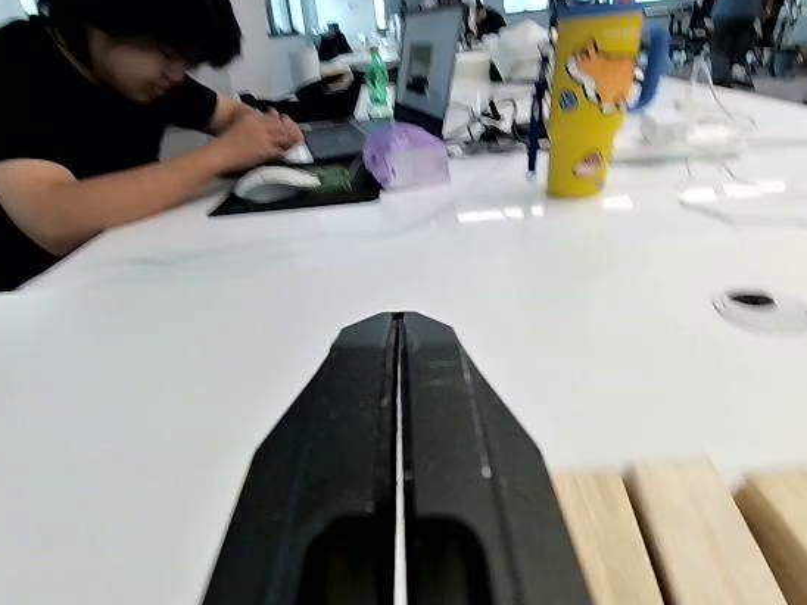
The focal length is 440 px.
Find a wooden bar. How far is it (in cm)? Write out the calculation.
Position in the image: (709, 558)
Edge pixels: (652, 561), (747, 529)
Span in pixels = √((747 − 652)² + (561 − 529)²) = 100 px
True span ≈ 3.9 cm
Distance from the camera = focal length × true span / span in pixels = 440 × 3.9 / 100 = 17.2 cm
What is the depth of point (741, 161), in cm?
58.7
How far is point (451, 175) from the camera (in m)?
0.668
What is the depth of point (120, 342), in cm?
35.9
